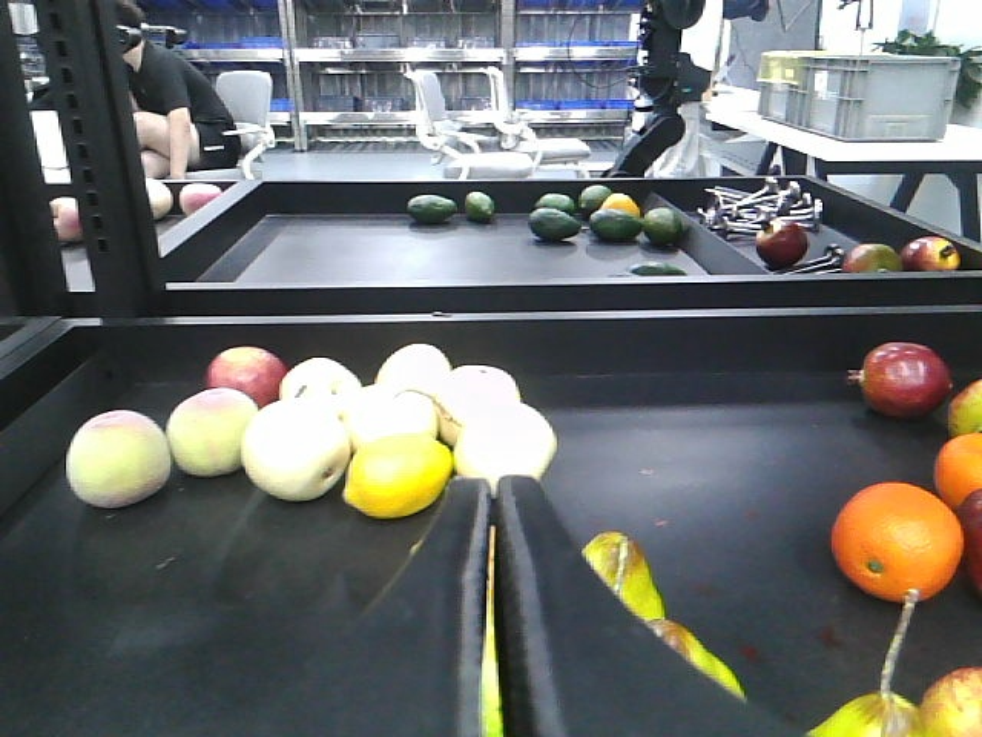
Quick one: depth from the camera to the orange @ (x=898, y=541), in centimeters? 49.1 centimetres
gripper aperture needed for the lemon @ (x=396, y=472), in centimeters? 8.1 centimetres
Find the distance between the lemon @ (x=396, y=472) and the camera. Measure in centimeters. 58.8 centimetres
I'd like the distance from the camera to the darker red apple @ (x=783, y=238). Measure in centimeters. 119.3 centimetres
